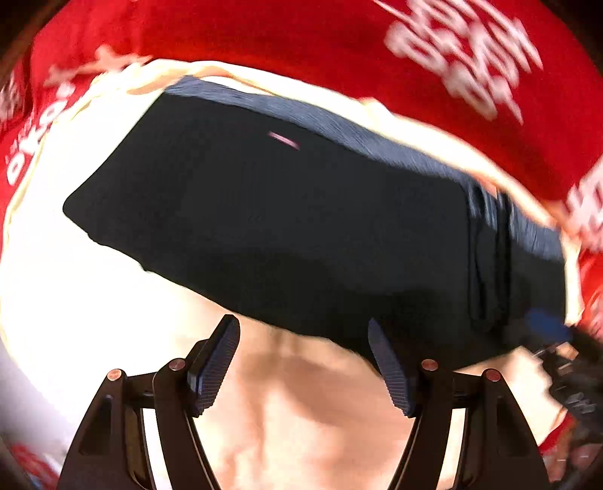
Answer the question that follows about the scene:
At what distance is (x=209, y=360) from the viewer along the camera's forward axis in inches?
2.91

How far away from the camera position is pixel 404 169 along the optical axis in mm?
193

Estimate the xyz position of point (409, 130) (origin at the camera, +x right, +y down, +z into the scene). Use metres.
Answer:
(0.116, -0.136, 0.209)

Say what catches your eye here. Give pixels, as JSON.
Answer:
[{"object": "cream cloth", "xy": [320, 415]}]

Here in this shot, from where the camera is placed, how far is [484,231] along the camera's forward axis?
185 mm

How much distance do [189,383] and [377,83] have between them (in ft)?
0.925

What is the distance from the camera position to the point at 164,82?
0.163m

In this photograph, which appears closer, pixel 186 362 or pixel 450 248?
pixel 186 362

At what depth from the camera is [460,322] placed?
16.1 cm

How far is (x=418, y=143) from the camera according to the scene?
0.688 ft

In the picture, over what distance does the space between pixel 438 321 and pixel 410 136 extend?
0.189 m

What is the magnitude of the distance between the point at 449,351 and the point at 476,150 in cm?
23.9

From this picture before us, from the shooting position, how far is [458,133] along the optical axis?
0.669 ft

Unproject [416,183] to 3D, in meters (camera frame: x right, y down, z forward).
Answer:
(0.105, -0.066, 0.190)

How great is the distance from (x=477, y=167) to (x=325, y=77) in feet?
0.675

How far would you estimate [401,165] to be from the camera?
0.193 metres
